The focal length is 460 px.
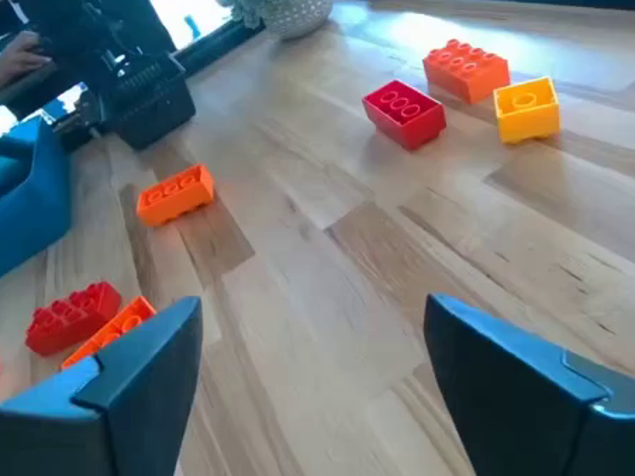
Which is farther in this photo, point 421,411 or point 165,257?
point 165,257

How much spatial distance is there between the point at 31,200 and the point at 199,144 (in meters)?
0.172

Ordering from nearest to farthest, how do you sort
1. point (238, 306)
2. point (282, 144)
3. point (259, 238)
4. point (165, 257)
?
point (238, 306)
point (259, 238)
point (165, 257)
point (282, 144)

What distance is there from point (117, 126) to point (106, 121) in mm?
13

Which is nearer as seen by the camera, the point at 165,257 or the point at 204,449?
the point at 204,449

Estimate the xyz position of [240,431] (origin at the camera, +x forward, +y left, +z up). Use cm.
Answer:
(22.1, 3.8, -9.5)

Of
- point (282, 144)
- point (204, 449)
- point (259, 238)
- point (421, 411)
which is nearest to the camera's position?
point (421, 411)

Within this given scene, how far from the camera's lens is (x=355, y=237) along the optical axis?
0.943 ft

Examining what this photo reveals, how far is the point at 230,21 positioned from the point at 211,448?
24.57 inches

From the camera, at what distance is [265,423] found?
0.220 metres

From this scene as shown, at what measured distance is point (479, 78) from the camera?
334 millimetres

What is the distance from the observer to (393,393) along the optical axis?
8.22 inches

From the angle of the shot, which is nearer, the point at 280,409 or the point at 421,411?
the point at 421,411

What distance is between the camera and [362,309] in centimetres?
24.7

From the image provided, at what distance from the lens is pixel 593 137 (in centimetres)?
27.5

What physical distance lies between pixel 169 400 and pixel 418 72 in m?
0.384

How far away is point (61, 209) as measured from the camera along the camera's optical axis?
0.441m

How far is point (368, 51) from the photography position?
473mm

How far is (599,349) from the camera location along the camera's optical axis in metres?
0.193

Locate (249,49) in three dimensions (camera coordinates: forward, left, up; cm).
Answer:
(62.9, 9.5, 26.3)

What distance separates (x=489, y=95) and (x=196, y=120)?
0.322 m

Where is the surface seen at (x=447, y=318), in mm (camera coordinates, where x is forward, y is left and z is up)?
(96, -26, -16)

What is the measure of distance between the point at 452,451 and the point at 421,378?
0.109 feet
